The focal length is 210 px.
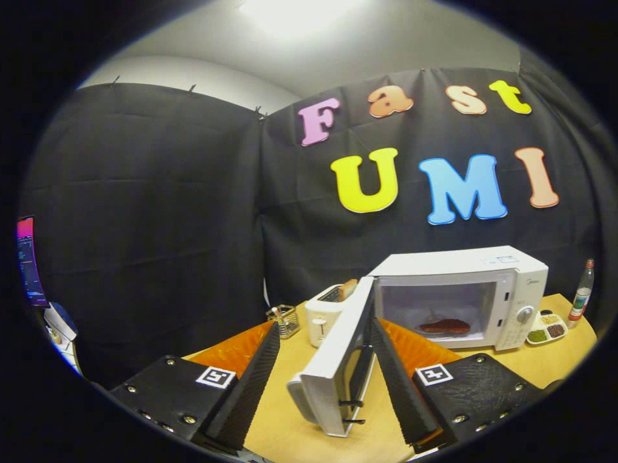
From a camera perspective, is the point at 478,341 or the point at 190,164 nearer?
the point at 478,341

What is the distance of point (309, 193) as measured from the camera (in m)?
1.041

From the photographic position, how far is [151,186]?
26.84 inches

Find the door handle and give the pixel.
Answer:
(299, 397)

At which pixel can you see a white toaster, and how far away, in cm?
[324,316], 46.3 cm

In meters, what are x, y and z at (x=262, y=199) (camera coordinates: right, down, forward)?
(-0.263, -0.205, 1.152)

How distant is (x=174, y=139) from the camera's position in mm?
746

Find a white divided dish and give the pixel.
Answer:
[547, 329]

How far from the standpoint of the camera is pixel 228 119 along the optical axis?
98.0 cm

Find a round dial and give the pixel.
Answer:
(524, 314)

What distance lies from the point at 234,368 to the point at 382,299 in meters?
0.411

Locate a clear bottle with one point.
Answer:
[582,292]

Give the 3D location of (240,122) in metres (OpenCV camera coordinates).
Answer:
(-0.417, -0.738, 1.042)

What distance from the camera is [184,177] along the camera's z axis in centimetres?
80.7

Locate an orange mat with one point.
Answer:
(237, 350)

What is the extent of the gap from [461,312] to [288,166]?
1094 millimetres

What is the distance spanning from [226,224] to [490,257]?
1.039m

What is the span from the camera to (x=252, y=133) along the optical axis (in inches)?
43.75

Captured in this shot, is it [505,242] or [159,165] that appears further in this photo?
[159,165]

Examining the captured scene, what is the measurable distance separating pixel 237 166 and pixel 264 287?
789 millimetres

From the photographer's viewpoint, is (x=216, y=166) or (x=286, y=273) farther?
(x=286, y=273)

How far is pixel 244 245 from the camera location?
1.044 meters

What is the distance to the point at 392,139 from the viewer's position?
2.666ft
